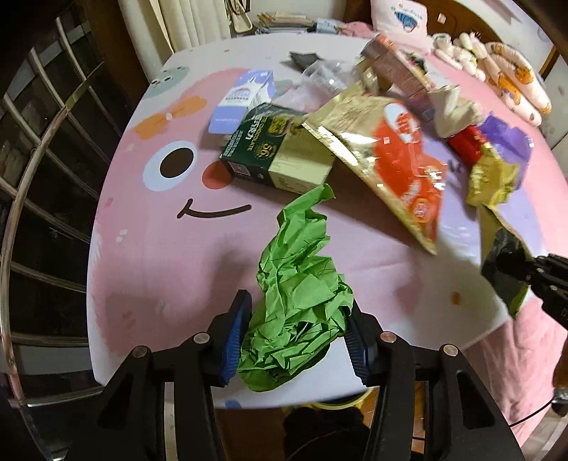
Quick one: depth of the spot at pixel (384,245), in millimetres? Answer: 167
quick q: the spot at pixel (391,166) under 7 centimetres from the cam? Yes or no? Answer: No
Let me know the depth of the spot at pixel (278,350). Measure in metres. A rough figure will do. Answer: 0.08
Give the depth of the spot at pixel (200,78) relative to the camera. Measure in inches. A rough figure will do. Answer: 11
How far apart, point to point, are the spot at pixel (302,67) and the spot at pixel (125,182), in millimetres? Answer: 303
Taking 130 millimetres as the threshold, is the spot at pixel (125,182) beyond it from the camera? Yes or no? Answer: Yes
